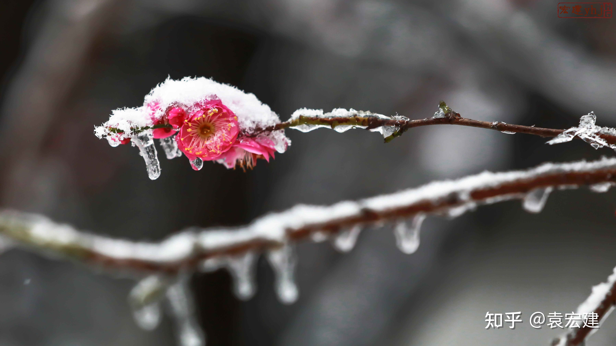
How much does the icicle at 284,272 measure along its longest side in cm? Round it.
2 cm
What is the true length of the snow cap on blossom at 198,125, not its size in pixels in cm? Round it.
7 cm
Which one is closer up, the icicle at 284,272 or the snow cap on blossom at 198,125?
the icicle
Would the pink plum blossom at 207,131 go between two walls 1.4 cm apart? Answer yes or no.
no
How much distance separates the camera from the pink plum blossom at 207,131 in cm? Round it.
17 cm
